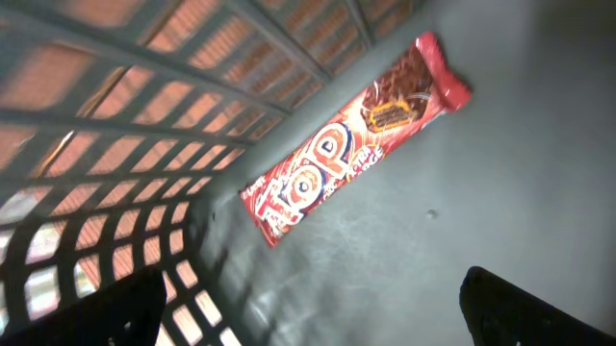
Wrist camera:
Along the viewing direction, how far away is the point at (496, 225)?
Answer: 20.2 centimeters.
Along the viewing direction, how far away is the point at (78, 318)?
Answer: 6.4 centimeters.
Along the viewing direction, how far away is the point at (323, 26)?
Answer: 15.0 centimeters.
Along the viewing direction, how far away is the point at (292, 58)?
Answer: 15.9 centimeters.
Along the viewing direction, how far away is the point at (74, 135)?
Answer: 11.6 centimeters.
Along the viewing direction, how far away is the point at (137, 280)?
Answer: 8.5 centimeters.
